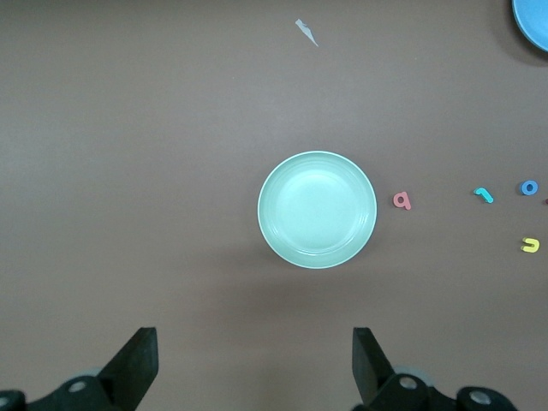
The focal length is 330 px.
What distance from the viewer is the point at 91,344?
629 millimetres

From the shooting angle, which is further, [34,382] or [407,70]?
[34,382]

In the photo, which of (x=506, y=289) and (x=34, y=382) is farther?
(x=34, y=382)

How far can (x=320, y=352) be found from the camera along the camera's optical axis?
60.3cm

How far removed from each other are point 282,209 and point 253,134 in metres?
0.137

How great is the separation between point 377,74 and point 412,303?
0.396 m

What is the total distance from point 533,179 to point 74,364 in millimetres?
894

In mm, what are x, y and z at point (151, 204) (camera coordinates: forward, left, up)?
(590, 222, 9)

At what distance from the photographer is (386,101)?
54.7cm

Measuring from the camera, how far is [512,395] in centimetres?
59.0

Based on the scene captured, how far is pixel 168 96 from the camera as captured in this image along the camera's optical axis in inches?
22.30

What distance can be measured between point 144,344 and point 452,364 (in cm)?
62.7

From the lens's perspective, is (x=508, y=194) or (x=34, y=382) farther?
(x=34, y=382)

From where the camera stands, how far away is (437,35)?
1.738 feet

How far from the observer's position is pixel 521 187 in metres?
0.546

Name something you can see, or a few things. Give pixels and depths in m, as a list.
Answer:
- green plate [318,210]: 0.567 m

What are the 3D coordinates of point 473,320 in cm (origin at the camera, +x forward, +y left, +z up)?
(57.9, -34.7, -19.6)

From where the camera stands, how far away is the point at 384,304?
0.585m
